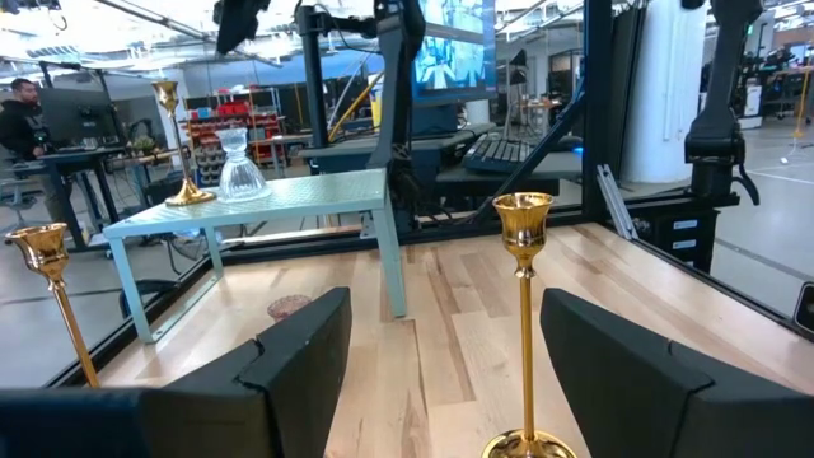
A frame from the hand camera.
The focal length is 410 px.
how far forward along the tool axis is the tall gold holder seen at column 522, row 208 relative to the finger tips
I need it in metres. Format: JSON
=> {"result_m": 0.104}
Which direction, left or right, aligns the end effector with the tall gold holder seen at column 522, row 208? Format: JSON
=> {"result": "right"}
